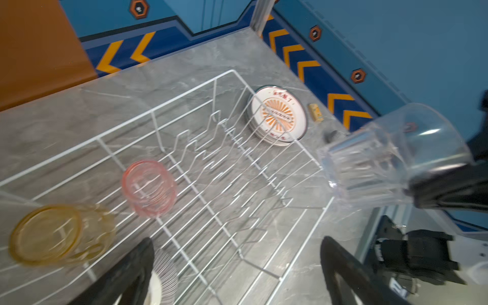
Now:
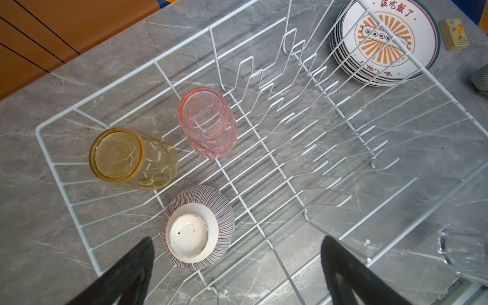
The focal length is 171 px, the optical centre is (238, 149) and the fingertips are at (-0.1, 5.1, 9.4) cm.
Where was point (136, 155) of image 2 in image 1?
[71, 231]
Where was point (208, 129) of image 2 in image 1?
[150, 194]
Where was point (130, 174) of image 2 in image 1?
[63, 253]
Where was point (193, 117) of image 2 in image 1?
[136, 186]
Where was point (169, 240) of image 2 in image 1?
out of view
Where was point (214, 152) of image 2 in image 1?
[156, 212]
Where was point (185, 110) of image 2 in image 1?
[128, 180]
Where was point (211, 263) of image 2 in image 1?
out of view
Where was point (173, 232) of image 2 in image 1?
out of view
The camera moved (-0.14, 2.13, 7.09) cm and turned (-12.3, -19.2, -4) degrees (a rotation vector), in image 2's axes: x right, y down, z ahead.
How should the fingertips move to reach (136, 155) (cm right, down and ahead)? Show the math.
Same point in image 1: (71, 231)
Lens distortion: small
Corrected for the turn = (71, 231) rotated by (12.3, 19.2, 4) degrees = (161, 171)
Shift in x = 161 - 136 = 25 px
Pixels from centre = 161 - 238 = -77 px
Depth = (focal length * move right - pixels from centre * move ahead) / shift = (171 * (-0.14) - (-77) * 7.09) / 25 = (-23.94 - (-545.93)) / 25 = 521.99 / 25 = 20.9 cm
Right of the camera = (x - centre x) * depth / focal length = (136 - 238) * 20.9 / 171 = -12.5 cm
Down from the camera = (y - centre y) * depth / focal length = (155 - 149) * 20.9 / 171 = 0.7 cm
From the fingertips = (right, down, depth) - fingertips = (-12.5, 0.7, 20.9) - (-0.1, 5.1, 9.4) = (-12.4, -4.4, 11.5) cm
Would closing now pinch that exact spot? no
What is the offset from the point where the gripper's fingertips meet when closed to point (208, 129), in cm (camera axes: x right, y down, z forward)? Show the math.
Same point in image 1: (150, 194)
Lens distortion: small, but non-square pixels can throw off triangulation
Depth by eye ~ 20.6 cm
Right of the camera = (x - centre x) * depth / focal length = (208 - 238) * 20.6 / 171 = -3.6 cm
Down from the camera = (y - centre y) * depth / focal length = (129 - 149) * 20.6 / 171 = -2.4 cm
From the fingertips = (right, down, depth) - fingertips = (-3.6, -2.4, 20.6) - (-0.1, 5.1, 9.4) = (-3.5, -7.5, 11.2) cm
Would closing now pinch that exact spot? no
